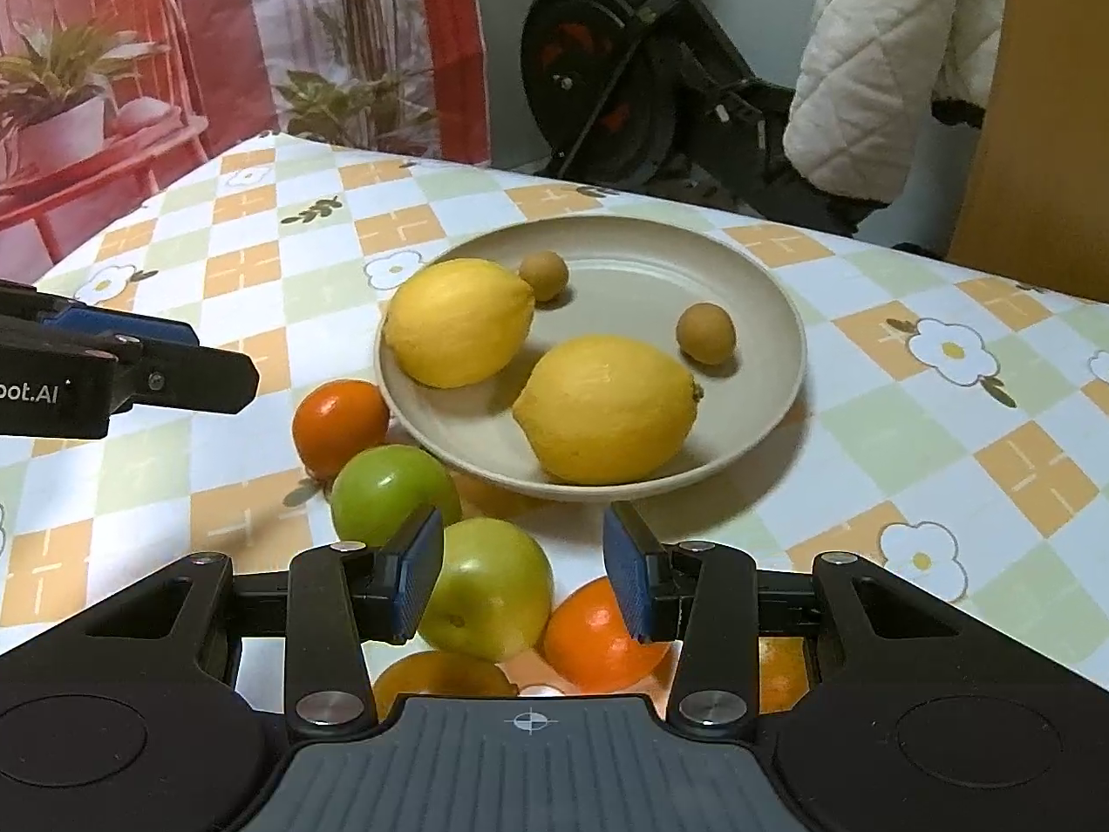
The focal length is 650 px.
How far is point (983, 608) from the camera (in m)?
0.188
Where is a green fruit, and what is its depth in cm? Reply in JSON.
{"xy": [385, 480], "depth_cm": 21.5}
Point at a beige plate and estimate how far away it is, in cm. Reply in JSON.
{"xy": [637, 272], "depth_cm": 35.2}
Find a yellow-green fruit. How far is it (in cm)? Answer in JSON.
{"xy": [458, 319], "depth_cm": 26.9}
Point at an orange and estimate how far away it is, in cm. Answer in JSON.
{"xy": [588, 646], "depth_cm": 18.0}
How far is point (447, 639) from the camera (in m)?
0.184
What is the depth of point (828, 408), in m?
0.275
